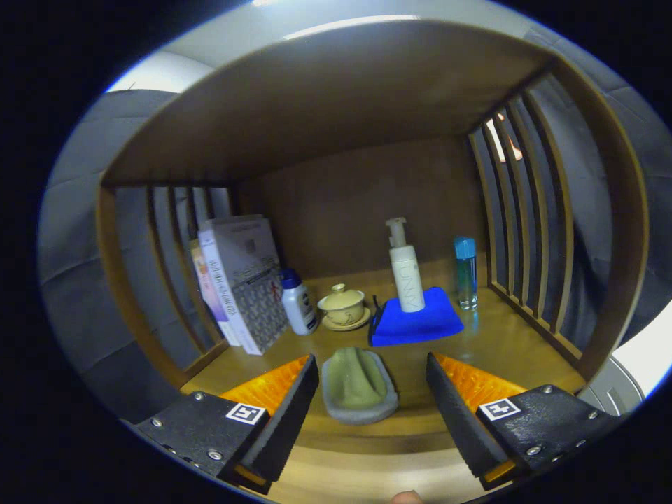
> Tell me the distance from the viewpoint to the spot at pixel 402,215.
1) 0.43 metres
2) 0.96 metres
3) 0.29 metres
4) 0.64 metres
1
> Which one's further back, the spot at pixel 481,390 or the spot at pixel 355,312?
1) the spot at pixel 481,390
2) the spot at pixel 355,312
2
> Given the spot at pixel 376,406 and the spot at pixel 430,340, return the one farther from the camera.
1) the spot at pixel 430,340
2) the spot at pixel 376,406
1
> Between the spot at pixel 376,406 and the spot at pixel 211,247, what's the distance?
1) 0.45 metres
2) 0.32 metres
2
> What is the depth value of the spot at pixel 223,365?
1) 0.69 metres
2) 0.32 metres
2
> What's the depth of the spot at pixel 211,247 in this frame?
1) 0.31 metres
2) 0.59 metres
1
